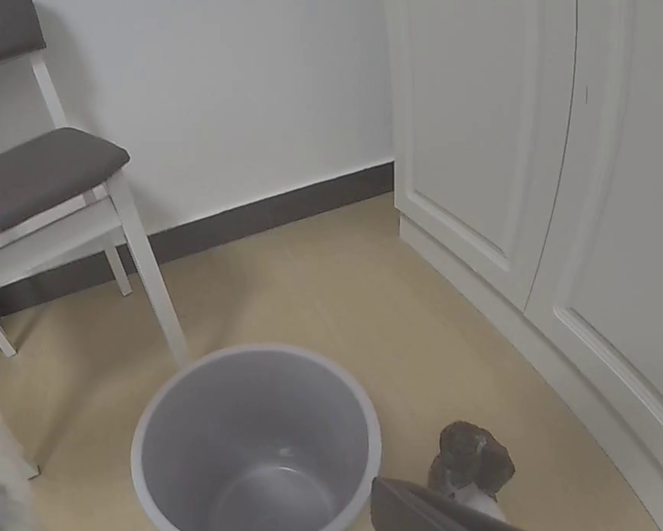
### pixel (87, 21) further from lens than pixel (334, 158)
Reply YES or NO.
NO

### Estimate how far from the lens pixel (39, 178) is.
Approximately 380 millimeters

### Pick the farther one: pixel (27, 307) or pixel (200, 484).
Pixel (27, 307)

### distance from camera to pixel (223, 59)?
Approximately 802 millimeters

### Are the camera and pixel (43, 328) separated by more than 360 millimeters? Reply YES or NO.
YES

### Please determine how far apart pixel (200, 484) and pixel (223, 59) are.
Approximately 820 millimeters

